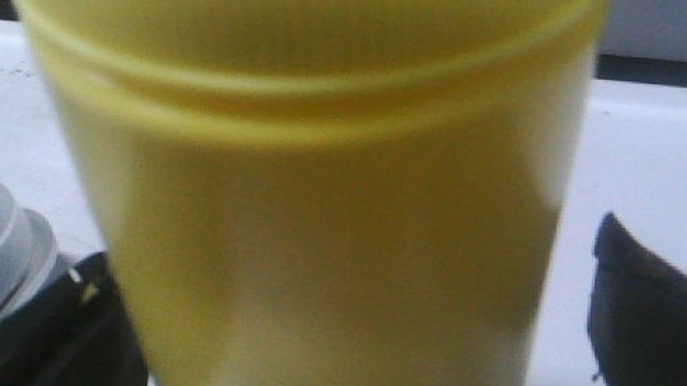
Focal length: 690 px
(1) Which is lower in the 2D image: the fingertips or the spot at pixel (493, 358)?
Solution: the spot at pixel (493, 358)
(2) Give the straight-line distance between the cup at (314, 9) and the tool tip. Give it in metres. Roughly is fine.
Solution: roughly 0.06 metres
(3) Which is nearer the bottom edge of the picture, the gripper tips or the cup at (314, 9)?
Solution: the gripper tips
